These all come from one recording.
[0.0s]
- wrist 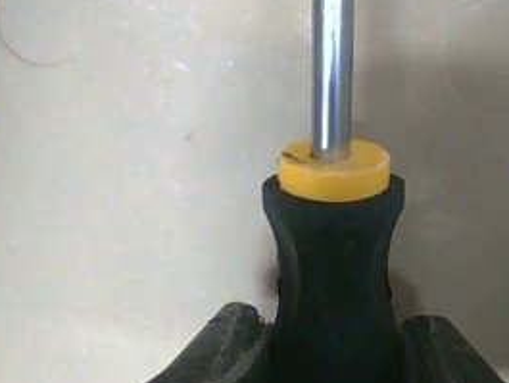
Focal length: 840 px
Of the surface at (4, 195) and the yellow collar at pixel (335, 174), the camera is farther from the surface at (4, 195).
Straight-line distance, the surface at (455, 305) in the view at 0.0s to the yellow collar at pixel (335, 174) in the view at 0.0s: 44 mm.
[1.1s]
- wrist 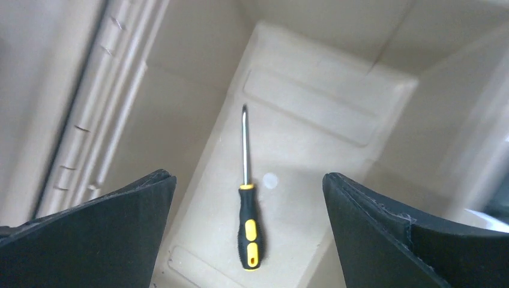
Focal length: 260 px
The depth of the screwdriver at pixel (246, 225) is 298 mm.
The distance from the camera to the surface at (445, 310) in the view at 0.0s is 147 mm.
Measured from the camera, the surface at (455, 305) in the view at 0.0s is 146 mm away.
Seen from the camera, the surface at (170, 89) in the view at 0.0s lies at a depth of 141 mm.
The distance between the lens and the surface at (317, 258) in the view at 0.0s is 121 mm.
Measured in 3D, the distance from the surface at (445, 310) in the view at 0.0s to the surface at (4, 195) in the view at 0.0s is 82 mm.
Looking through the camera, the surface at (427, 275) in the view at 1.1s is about 61 mm away.
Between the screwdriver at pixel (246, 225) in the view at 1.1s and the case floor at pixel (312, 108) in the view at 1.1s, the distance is 153 mm.
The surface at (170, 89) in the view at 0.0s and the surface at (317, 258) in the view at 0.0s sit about 41 mm from each other.
